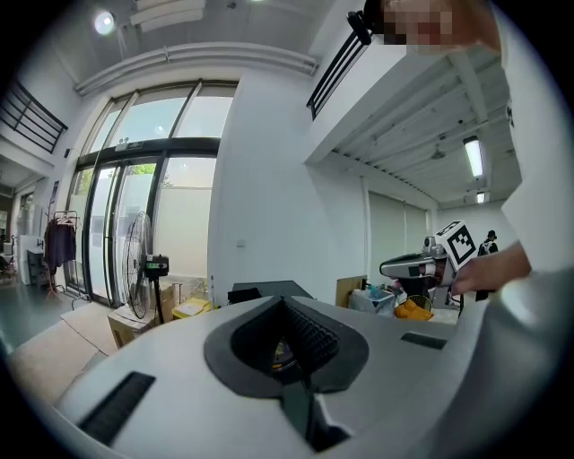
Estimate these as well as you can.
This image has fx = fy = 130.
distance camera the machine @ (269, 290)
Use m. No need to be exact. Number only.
1.05

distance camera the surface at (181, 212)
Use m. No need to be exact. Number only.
1.59

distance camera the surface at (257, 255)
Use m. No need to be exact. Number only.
1.53

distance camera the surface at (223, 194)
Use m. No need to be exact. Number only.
1.47

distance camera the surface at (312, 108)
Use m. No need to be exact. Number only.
1.80

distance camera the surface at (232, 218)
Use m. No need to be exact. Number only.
1.48

